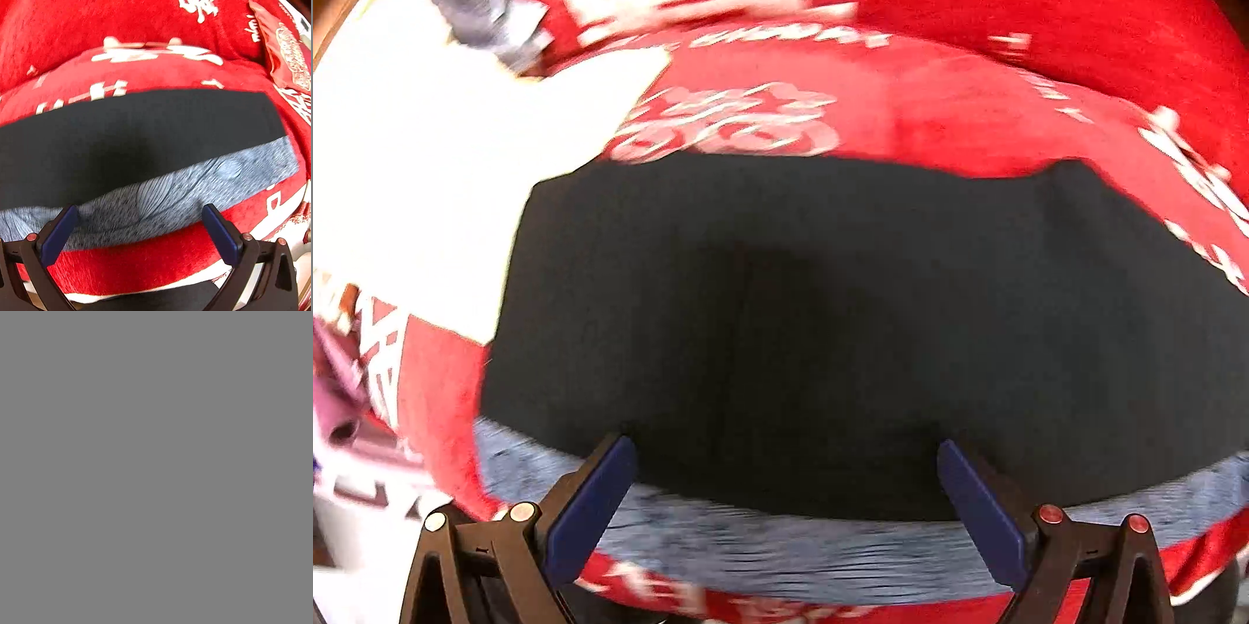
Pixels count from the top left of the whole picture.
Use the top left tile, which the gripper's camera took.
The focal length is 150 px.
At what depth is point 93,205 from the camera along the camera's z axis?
110mm

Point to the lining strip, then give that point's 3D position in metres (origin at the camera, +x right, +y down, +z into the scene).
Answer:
(166, 191), at (0.010, 0.031, 0.124)

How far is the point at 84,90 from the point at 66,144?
136mm

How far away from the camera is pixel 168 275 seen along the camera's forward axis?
4.01 inches

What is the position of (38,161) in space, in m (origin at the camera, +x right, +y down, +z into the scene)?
(-0.125, 0.004, 0.122)

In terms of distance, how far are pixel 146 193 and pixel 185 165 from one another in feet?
0.14

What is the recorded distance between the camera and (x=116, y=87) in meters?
0.22

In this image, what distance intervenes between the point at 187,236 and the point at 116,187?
0.261 feet

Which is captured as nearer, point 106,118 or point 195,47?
point 106,118

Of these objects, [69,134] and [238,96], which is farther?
[238,96]

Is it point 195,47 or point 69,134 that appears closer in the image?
point 69,134

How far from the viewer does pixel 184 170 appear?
0.13 meters

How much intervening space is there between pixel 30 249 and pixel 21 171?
11.6 centimetres

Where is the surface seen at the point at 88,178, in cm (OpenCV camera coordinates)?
(-5.9, 2.0, 12.0)

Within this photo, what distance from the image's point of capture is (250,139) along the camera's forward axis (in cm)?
15.6

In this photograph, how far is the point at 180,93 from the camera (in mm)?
171

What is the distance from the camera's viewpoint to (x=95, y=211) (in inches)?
4.30

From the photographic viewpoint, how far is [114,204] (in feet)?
0.37
